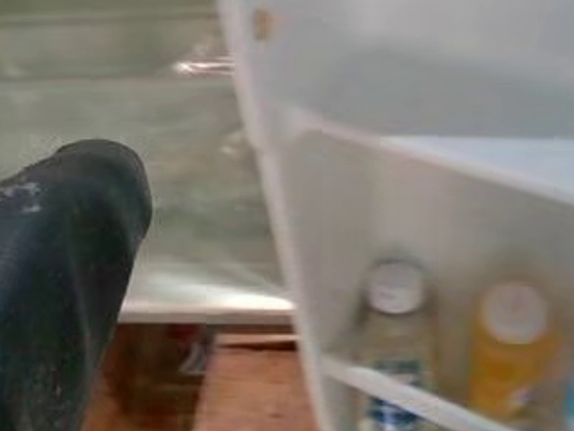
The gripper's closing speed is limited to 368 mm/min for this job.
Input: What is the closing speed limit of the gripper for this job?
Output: 368 mm/min
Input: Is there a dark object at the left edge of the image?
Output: Yes, there is.
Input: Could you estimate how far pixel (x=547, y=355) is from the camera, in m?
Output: About 0.466 m.
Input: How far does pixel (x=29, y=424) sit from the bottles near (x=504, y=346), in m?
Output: About 0.437 m.
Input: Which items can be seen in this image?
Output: Bottles with pale caps, a white door with shelves, a dark gripper part, and a reddish-brown surface.
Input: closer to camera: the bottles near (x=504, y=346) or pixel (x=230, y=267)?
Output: The bottles near (x=504, y=346).
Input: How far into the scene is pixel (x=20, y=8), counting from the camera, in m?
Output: About 0.791 m.
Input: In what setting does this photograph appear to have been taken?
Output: It appears to have been taken beside an open refrigerator, with its door shelves in view.
